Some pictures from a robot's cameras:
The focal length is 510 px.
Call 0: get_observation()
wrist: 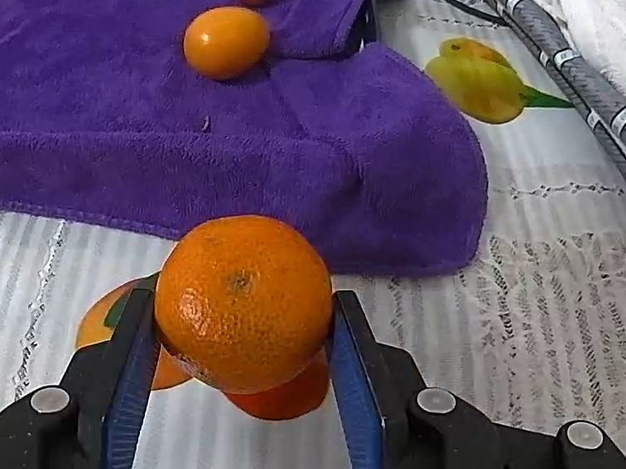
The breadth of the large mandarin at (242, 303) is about 0.039 metres.
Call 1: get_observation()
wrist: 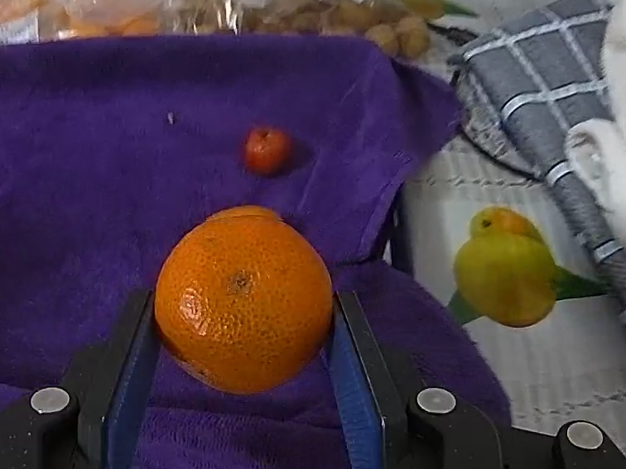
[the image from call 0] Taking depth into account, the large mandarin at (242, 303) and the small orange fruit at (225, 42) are 0.136 metres apart.
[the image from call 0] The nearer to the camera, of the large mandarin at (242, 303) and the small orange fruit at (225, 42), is the large mandarin.
